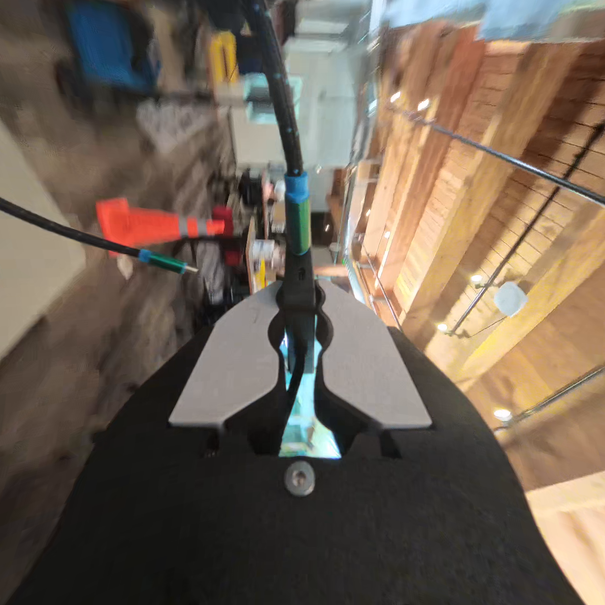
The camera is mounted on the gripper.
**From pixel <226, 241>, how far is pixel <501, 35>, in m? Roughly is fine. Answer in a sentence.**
Between pixel <226, 241> and pixel <501, 35>, the distance is 2.7 m.

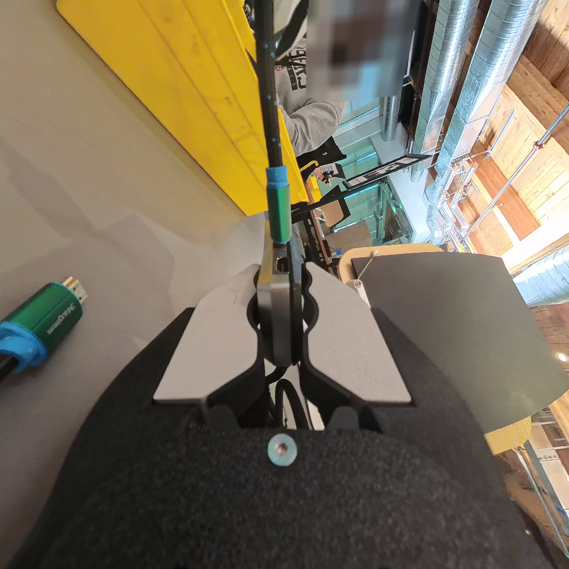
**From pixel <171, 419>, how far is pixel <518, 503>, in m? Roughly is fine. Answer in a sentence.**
Between pixel <171, 419> and pixel <518, 503>, the distance is 8.0 m.

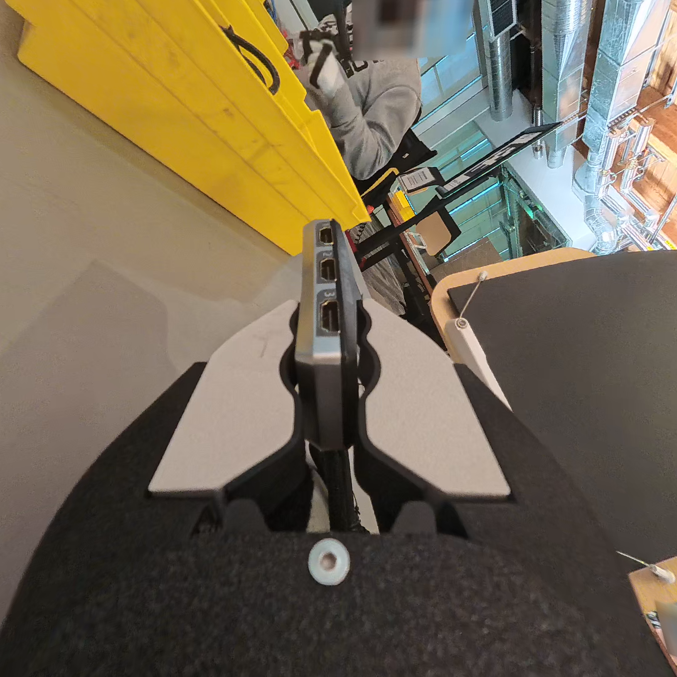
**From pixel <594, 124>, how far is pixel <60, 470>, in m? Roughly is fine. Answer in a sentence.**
Between pixel <594, 124> and pixel <60, 470>, the distance is 5.1 m.

